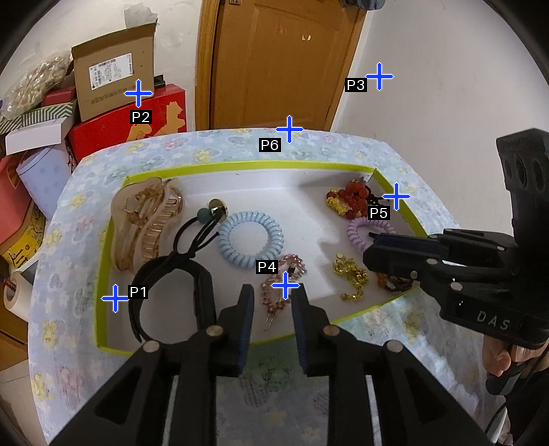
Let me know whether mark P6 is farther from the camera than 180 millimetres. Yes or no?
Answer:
yes
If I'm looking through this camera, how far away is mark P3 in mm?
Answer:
868
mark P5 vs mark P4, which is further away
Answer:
mark P5
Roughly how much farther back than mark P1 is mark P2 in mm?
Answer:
307
